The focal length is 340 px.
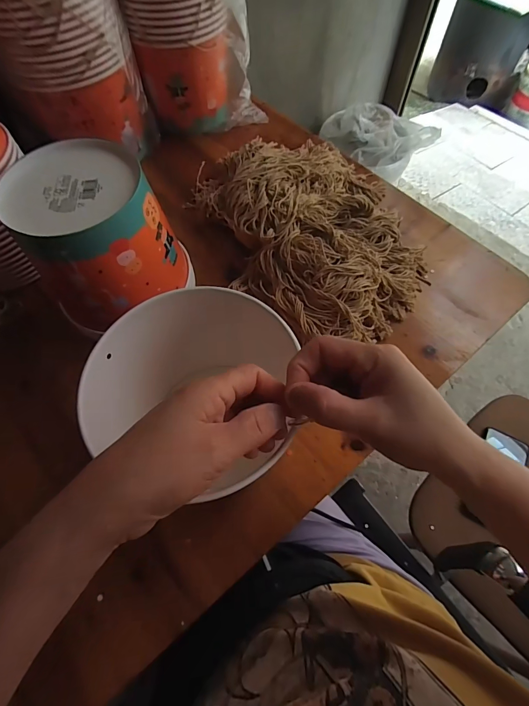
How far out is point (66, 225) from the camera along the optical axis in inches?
11.09

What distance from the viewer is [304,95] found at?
3.523ft

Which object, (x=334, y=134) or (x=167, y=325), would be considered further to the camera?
(x=334, y=134)

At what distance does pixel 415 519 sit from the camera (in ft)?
1.927

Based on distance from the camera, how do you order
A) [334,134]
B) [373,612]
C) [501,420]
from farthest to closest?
[334,134] → [501,420] → [373,612]

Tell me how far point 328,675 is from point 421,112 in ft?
8.928

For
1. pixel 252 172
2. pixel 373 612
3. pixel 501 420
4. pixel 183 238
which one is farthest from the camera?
pixel 501 420

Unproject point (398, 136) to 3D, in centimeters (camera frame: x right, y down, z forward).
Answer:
(40.9, -66.2, 103.5)

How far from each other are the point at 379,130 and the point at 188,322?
1050mm

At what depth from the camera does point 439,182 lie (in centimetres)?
167.3

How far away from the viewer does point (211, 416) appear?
0.619 feet

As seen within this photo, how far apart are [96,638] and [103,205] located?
376 millimetres

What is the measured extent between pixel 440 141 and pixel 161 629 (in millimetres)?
2305

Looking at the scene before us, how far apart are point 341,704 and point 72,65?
653 millimetres

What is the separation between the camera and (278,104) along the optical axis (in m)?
1.085

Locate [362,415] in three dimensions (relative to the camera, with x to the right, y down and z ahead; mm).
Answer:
(56, 36, 195)

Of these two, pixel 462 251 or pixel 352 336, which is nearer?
pixel 352 336

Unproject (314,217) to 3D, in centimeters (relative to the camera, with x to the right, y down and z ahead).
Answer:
(6.2, -16.6, 41.6)

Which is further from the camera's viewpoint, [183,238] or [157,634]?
[183,238]

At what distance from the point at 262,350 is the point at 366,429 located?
168 millimetres

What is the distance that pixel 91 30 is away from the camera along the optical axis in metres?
0.389

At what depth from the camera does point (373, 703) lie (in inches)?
7.95

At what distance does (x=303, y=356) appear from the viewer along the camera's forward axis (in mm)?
219
